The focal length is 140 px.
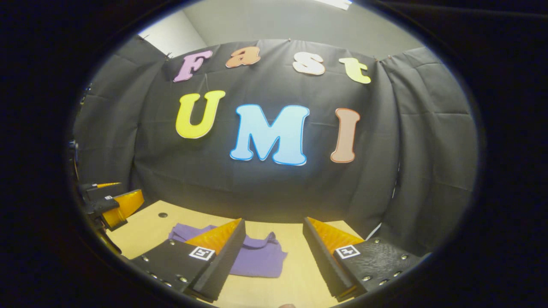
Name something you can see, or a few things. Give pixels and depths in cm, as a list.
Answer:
- garment (261, 256): 32.7 cm

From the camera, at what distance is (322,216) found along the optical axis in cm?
62.0

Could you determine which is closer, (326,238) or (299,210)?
(326,238)

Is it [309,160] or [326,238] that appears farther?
[309,160]

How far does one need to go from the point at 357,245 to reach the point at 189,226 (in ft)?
2.083

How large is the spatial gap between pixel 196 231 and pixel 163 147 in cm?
54.0

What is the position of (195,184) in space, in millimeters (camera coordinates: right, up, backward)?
(-395, -154, -594)

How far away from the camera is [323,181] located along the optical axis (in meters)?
0.604

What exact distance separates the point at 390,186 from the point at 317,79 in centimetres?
75.1

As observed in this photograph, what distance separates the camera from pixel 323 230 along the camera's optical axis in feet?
0.357

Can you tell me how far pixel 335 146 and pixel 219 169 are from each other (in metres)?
0.546

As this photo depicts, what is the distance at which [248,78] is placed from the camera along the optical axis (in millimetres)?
585

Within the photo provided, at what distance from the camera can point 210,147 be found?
592 millimetres

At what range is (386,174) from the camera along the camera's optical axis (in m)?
0.542

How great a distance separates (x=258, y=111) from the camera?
58.7 centimetres

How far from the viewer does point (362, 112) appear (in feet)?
1.909

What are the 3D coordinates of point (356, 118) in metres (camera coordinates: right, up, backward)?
(0.410, 0.221, -0.576)
